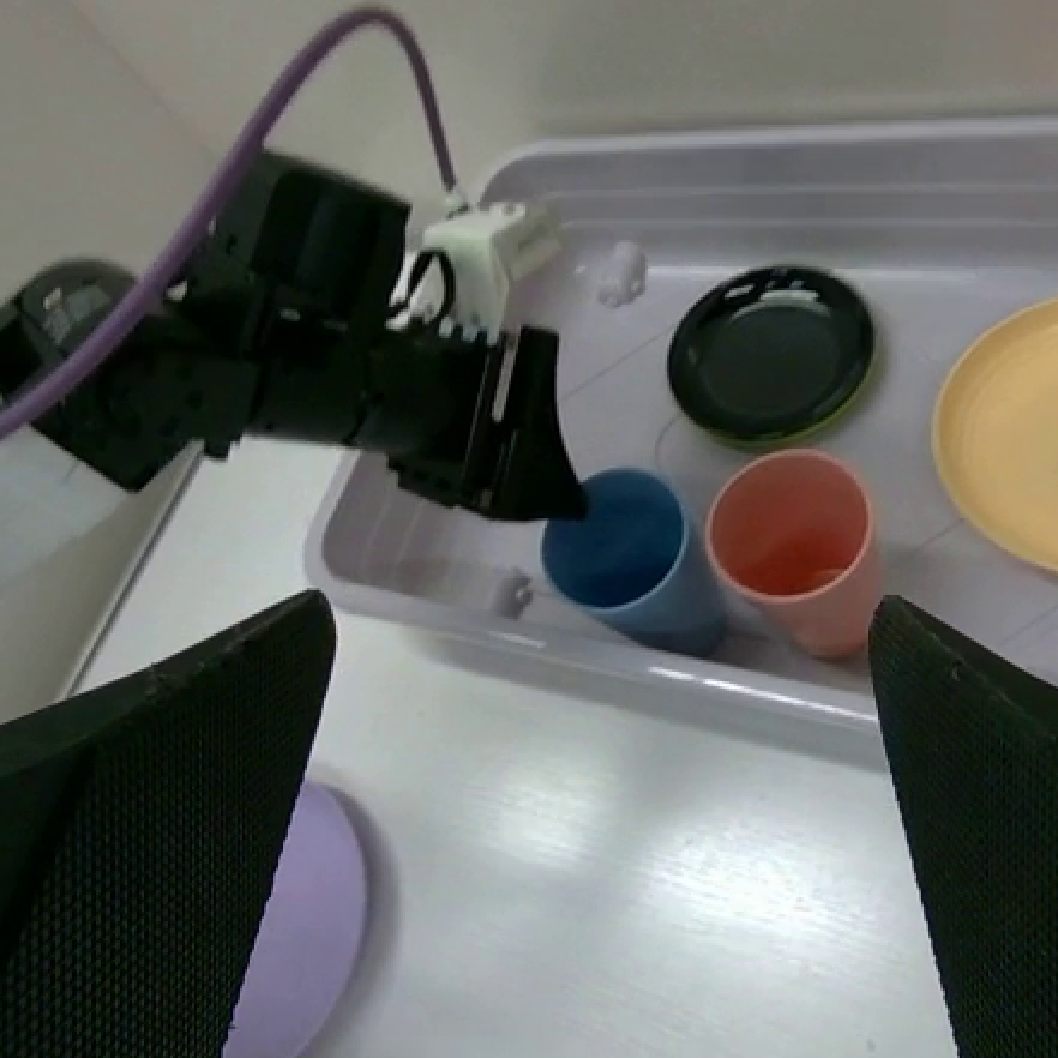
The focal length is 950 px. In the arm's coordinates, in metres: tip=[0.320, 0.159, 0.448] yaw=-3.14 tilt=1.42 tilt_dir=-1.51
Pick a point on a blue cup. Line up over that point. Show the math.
Blue cup: pixel (632, 564)
Going straight down, the gripper lands at: (917, 918)
Error right in the picture ≈ -0.132 m
Error up in the picture ≈ 0.192 m
Picture right, in the arm's axes = (cos(yaw), sin(yaw)) = (cos(-3.14), sin(-3.14)) = (-1.000, -0.002)
Picture up, in the arm's axes = (-sin(yaw), cos(yaw)) = (0.002, -1.000)
Move = error right × picture right + error up × picture up = -0.132 × (-1.000, -0.002) + 0.192 × (0.002, -1.000) = (0.132, -0.192) m
Goal = tip + move = (0.320, 0.159) + (0.132, -0.192) = (0.452, -0.033) m
Distance to move = √(0.132² + (-0.192)²) = 0.233 m
Lined up already (within 0.02 m)? 0.233 ≥ 0.02, so no
